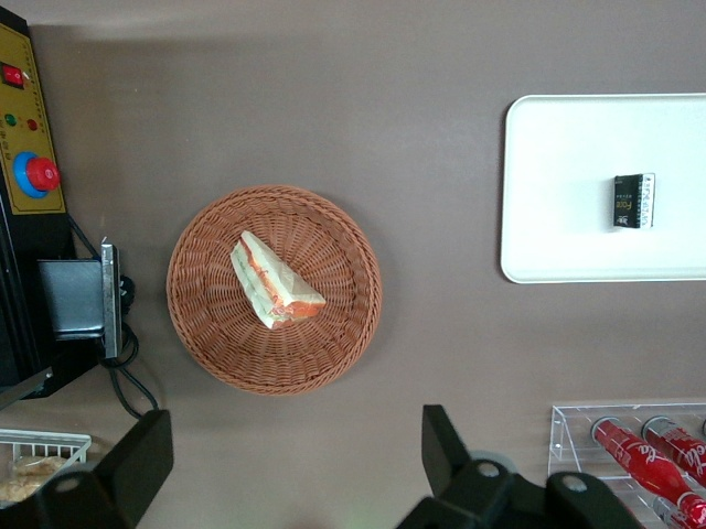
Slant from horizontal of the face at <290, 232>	2 degrees
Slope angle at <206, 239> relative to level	56 degrees
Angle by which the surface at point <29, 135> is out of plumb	1 degree
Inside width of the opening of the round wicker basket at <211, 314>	27.5 centimeters
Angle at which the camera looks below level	81 degrees
